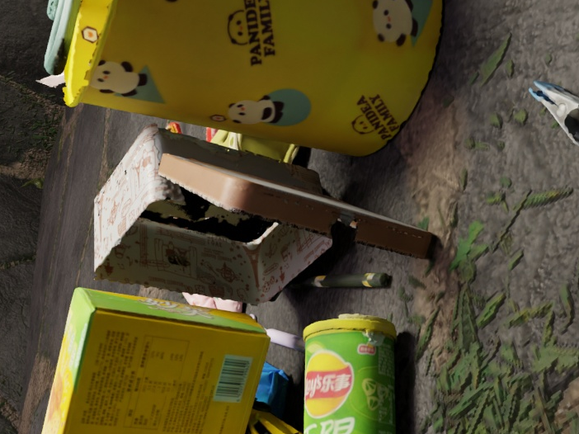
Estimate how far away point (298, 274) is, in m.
0.757
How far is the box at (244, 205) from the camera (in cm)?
61.4
